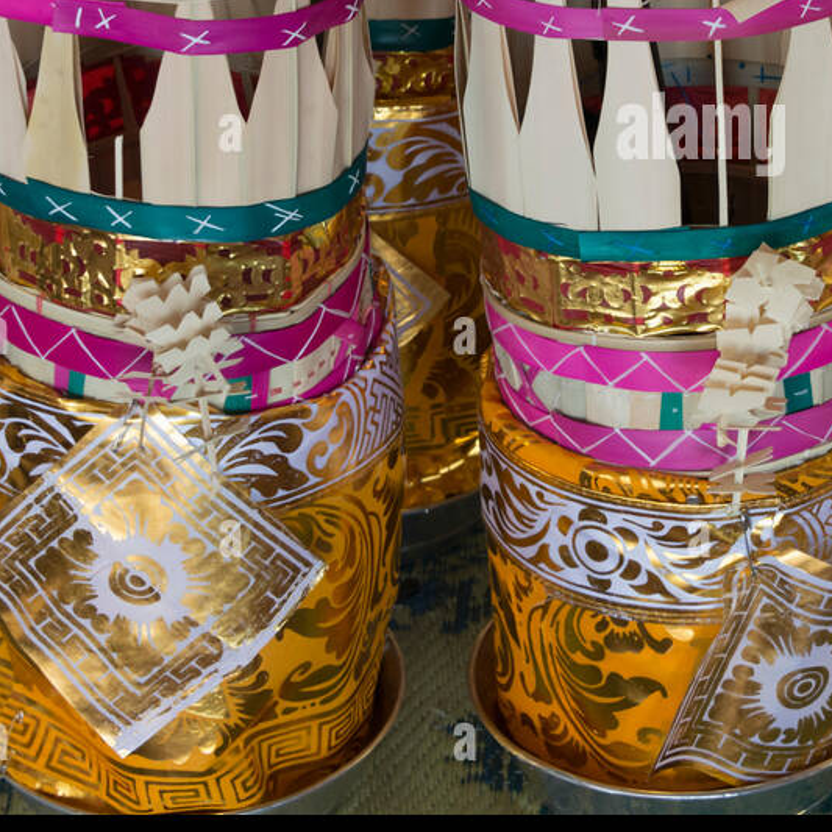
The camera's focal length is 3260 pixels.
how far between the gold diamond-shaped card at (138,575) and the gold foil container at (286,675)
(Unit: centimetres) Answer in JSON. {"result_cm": 6.8}
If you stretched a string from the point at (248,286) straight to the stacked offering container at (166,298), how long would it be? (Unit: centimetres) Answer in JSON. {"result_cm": 2.9}
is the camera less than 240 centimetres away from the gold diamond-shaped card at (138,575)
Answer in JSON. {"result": true}
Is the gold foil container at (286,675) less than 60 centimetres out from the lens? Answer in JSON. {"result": false}
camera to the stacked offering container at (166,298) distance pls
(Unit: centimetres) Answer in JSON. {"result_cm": 109.1}
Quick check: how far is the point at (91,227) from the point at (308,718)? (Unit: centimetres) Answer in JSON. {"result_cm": 20.4}
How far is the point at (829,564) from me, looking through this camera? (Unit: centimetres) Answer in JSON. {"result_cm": 114.7}
